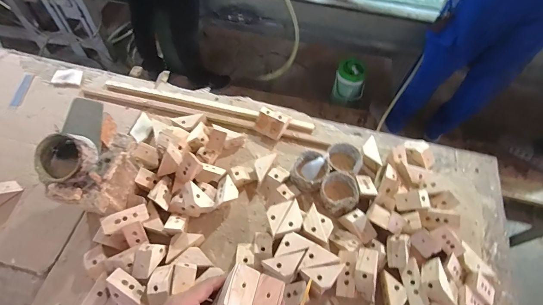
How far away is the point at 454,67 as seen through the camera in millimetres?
1304

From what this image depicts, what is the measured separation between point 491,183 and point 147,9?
1.529m

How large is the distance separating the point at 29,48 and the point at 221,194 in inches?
84.49

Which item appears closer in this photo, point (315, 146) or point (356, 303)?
point (356, 303)

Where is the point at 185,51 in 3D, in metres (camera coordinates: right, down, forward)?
(-0.473, -0.556, 1.727)

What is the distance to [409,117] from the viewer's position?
1.625 meters

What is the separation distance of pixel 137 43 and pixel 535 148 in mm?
2189

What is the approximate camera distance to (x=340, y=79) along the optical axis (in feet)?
5.764

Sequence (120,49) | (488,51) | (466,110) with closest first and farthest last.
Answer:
(488,51) → (466,110) → (120,49)

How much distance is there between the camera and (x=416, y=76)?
139.2 cm

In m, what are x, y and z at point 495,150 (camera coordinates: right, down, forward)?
(1.248, -0.011, 1.751)

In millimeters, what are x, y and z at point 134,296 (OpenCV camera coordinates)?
(-247, 260, 566)

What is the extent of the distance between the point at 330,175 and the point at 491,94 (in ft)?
3.748

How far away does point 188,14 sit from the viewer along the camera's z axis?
1499mm

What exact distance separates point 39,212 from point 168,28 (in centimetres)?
117.1

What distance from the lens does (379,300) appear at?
612mm

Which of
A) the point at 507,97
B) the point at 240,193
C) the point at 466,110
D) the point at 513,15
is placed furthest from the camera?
the point at 507,97

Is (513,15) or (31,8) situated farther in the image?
(31,8)

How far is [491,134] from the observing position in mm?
1802

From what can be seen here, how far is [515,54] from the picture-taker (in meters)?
1.222

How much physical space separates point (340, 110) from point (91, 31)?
1586mm

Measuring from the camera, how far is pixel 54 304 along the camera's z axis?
0.600m

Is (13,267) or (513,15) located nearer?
(13,267)
